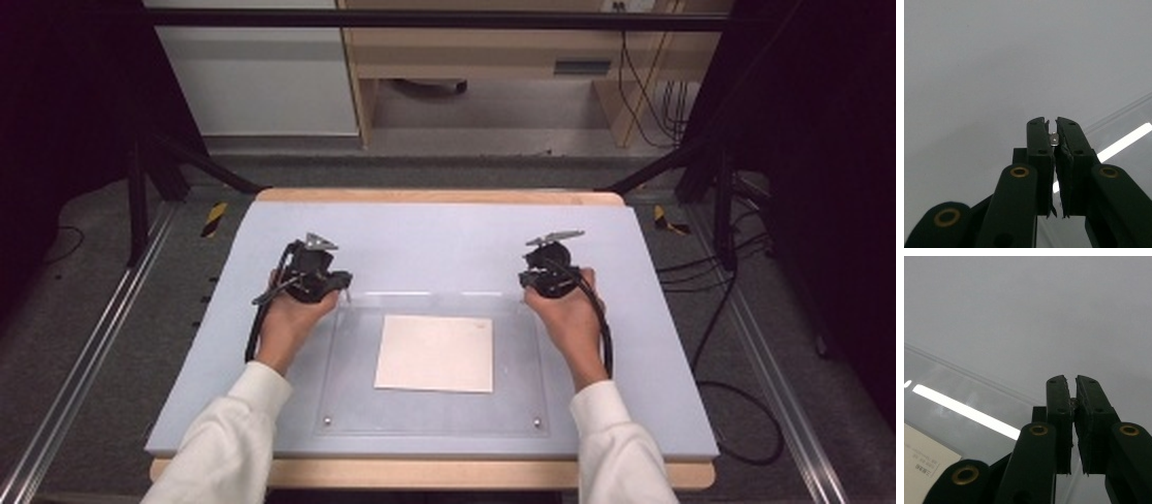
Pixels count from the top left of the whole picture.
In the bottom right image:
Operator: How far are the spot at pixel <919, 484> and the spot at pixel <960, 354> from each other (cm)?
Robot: The 3D distance between the spot at pixel <919, 484> and the spot at pixel <960, 354> comes to 9.6cm.
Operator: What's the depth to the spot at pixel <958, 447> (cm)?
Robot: The depth of the spot at pixel <958, 447> is 15.8cm.
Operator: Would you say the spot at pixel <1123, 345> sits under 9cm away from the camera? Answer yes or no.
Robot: No
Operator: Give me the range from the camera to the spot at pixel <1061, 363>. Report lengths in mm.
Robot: The spot at pixel <1061, 363> sits 175mm from the camera.
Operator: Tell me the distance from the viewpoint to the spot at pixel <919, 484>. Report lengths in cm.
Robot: In camera coordinates, the spot at pixel <919, 484> has a depth of 15.1cm.
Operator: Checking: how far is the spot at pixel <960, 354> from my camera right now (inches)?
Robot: From the viewpoint of this photo, the spot at pixel <960, 354> is 7.4in away.
